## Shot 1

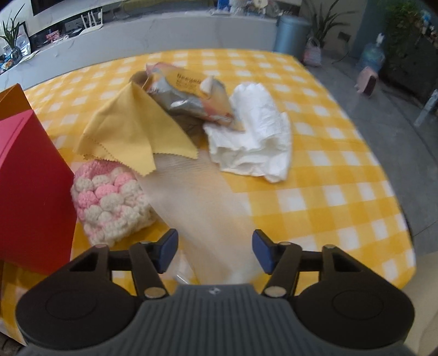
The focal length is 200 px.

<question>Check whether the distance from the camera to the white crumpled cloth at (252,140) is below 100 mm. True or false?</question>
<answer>false</answer>
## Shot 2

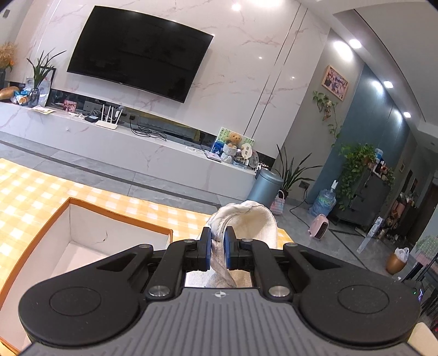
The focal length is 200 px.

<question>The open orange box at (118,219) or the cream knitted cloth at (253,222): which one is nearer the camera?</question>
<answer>The cream knitted cloth is closer to the camera.</answer>
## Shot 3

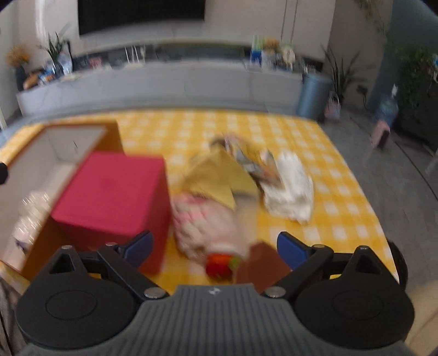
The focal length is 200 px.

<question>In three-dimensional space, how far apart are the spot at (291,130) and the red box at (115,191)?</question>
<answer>roughly 497 mm</answer>
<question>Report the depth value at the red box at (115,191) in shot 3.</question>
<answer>Close to 201 mm.</answer>
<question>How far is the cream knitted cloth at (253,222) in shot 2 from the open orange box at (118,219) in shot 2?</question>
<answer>Around 271 mm.</answer>
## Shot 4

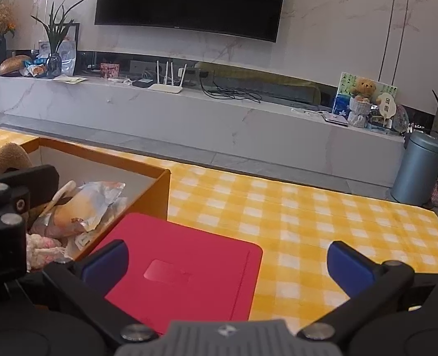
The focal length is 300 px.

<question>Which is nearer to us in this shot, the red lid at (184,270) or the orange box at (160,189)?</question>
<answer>It looks like the red lid is nearer.</answer>
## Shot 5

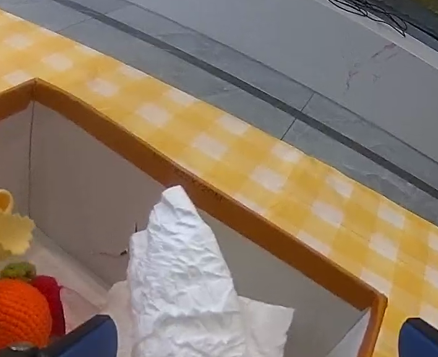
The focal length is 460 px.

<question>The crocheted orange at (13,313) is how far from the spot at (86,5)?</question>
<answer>Around 1559 mm, point to point.</answer>
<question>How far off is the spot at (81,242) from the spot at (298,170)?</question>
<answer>The distance is about 239 mm.</answer>
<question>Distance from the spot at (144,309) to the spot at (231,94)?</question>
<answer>~1240 mm</answer>
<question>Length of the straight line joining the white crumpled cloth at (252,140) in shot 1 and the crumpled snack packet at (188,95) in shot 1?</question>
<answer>It's about 82 mm.</answer>
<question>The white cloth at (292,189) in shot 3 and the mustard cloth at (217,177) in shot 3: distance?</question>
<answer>~133 mm</answer>
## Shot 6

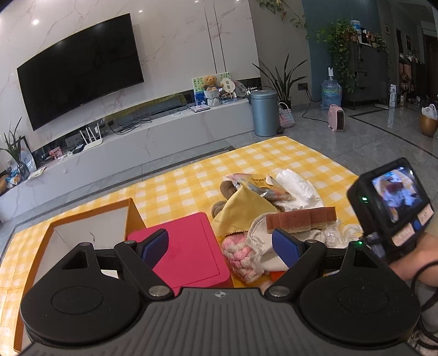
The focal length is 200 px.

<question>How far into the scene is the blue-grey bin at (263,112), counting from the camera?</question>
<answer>1626 mm or so.</answer>
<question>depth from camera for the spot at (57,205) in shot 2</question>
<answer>The depth is 385 mm.</answer>
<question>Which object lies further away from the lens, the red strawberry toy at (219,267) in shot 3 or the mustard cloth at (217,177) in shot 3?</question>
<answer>My answer is the mustard cloth.</answer>
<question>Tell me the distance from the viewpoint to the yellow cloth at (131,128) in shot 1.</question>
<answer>Approximately 181 mm.</answer>
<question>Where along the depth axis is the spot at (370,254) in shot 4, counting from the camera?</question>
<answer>Its depth is about 420 mm.</answer>
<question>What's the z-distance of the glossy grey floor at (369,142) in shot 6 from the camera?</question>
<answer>That's 1391 mm.</answer>
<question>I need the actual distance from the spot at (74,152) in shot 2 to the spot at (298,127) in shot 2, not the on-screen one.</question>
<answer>About 2248 mm apart.</answer>
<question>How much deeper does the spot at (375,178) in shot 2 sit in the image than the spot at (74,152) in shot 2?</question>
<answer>I'd say 995 mm.</answer>
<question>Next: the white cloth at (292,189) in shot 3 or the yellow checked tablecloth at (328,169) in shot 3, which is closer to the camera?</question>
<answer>That's the white cloth.</answer>
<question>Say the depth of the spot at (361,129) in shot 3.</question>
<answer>I'd say 1577 mm.</answer>
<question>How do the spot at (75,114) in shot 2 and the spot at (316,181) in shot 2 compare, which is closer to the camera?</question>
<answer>Closer: the spot at (75,114) in shot 2</answer>
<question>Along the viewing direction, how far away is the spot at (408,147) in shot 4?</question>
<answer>Roughly 1462 mm from the viewpoint.</answer>
